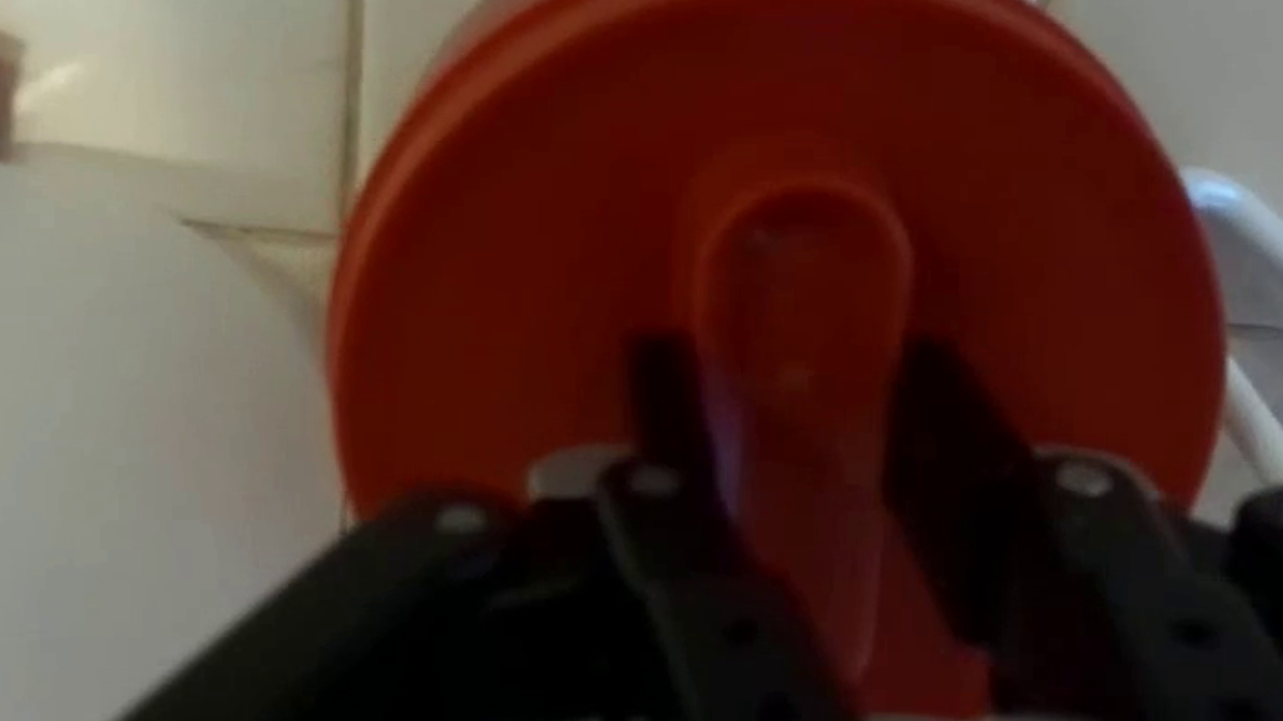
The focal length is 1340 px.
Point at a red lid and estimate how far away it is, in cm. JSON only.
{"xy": [758, 141], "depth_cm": 16.4}
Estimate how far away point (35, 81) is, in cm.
22.6
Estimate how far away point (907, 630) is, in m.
0.185
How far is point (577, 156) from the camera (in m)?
0.165
